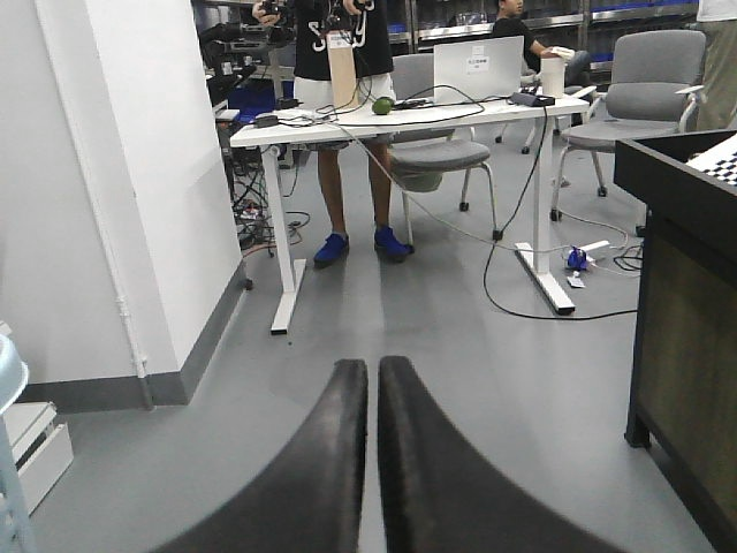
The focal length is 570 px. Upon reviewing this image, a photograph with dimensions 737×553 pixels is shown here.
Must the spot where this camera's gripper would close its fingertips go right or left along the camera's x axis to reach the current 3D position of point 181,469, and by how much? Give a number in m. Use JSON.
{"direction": "left", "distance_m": 0.490}

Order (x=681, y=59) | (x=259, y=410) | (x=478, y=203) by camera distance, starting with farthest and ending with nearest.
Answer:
(x=478, y=203), (x=681, y=59), (x=259, y=410)

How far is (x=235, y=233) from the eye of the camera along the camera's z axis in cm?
249.3

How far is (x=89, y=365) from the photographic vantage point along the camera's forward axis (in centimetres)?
173.9

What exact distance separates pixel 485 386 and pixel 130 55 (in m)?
1.398

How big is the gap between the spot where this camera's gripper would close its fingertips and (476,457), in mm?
42

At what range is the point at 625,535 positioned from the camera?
3.933 ft

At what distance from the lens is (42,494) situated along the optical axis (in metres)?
1.462

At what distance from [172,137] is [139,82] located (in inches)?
9.20

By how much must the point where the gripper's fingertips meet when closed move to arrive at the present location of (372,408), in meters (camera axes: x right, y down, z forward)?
(0.014, 0.388, 1.466)

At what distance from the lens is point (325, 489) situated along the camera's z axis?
7.0 centimetres

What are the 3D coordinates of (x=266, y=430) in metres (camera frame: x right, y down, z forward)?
(-0.286, 0.487, 1.614)

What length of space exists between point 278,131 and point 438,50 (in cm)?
65.3

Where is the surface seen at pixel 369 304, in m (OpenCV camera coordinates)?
(0.006, 0.185, 2.270)

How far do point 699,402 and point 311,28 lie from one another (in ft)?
6.799

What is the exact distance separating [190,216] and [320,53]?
0.994m

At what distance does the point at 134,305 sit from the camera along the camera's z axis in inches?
65.42

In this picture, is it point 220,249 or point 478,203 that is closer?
point 220,249

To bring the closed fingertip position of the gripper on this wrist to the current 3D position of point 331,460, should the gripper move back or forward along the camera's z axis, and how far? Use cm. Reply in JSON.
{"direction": "back", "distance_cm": 4.3}

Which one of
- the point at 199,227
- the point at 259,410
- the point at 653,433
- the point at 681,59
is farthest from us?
the point at 681,59

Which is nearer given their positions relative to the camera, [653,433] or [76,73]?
[653,433]

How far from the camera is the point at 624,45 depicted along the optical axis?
2.770 meters

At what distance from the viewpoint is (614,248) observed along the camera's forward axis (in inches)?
99.53

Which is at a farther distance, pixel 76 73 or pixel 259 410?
pixel 259 410

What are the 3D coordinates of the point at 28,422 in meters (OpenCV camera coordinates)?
(-0.869, 0.419, 1.466)

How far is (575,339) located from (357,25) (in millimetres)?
1438

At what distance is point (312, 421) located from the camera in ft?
0.296
